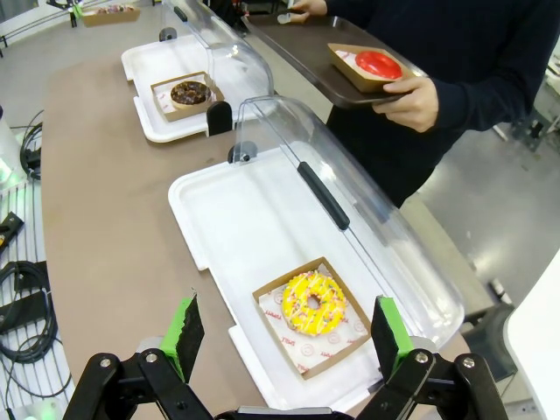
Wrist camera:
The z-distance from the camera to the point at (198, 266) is 45.5cm.
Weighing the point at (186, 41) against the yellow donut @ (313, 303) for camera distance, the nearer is the yellow donut @ (313, 303).
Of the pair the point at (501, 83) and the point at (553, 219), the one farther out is the point at (553, 219).
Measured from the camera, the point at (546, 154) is 255.8cm away.
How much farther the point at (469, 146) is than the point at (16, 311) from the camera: 180.3cm.
